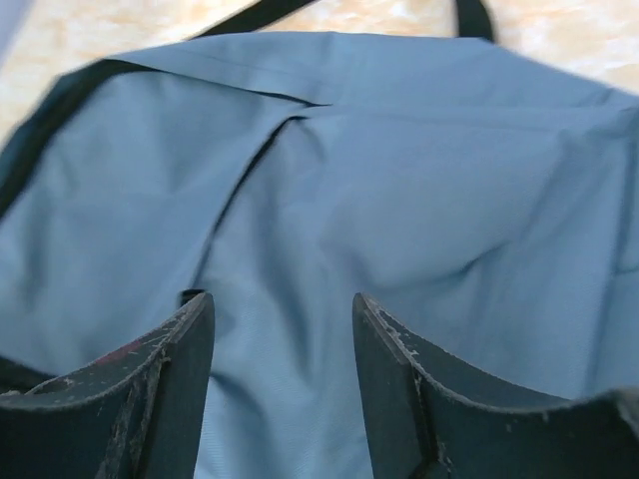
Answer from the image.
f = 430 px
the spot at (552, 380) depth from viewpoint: 22 centimetres
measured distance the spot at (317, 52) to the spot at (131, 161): 17 centimetres
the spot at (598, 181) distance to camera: 25 centimetres
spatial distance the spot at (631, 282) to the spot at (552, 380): 7 centimetres
